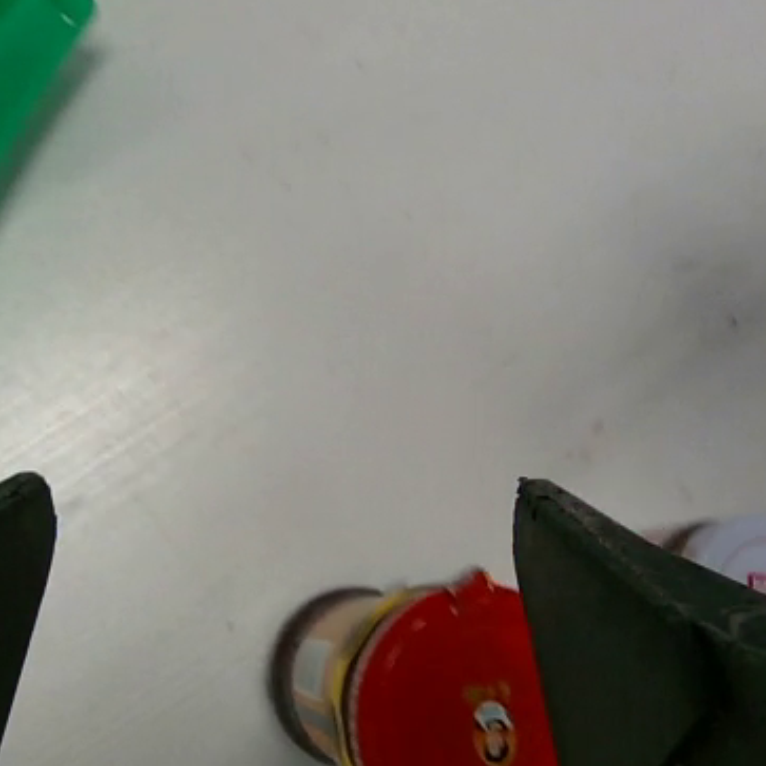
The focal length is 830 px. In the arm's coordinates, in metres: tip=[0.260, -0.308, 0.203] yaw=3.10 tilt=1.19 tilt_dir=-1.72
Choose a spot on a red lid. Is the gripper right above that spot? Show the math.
Red lid: pixel (448, 726)
Where the gripper would land: (173, 575)
Gap right in the image ≈ 0.055 m
Gap up in the image ≈ -0.045 m
Image right, in the arm's axes = (cos(yaw), sin(yaw)) = (cos(3.10), sin(3.10)) = (-0.999, 0.042)
Image up, in the arm's axes = (-sin(yaw), cos(yaw)) = (-0.042, -0.999)
Move = gap right × image right + gap up × image up = 0.055 × (-0.999, 0.042) + (-0.045) × (-0.042, -0.999) = (-0.053, 0.047) m
Target = tip + move = (0.260, -0.308) + (-0.053, 0.047) = (0.207, -0.261) m
Length of the move = √((-0.053)² + 0.047²) = 0.071 m
Lined up (within 0.02 m)? 0.071 ≥ 0.02, so no
